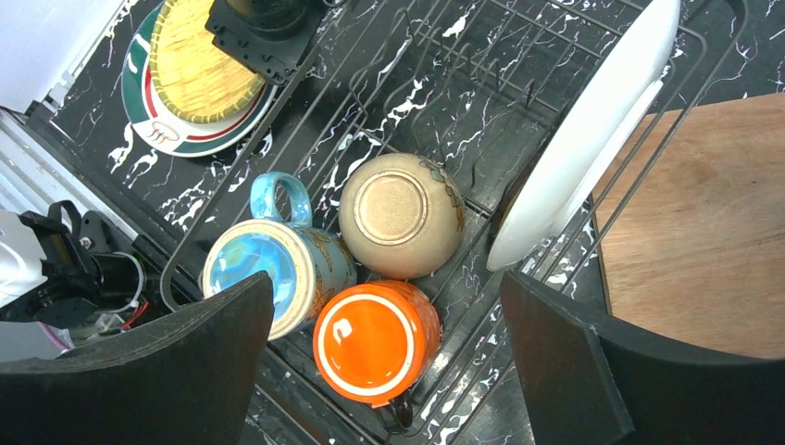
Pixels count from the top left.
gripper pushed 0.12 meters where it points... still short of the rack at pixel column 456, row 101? yes
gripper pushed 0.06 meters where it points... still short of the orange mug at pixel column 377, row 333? no
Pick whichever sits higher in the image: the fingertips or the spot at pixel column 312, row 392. the fingertips
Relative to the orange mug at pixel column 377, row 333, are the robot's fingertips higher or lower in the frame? higher
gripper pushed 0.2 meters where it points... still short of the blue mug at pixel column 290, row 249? no
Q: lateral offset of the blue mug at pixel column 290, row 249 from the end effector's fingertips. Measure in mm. left: 66 millimeters
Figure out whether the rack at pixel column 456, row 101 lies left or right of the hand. right
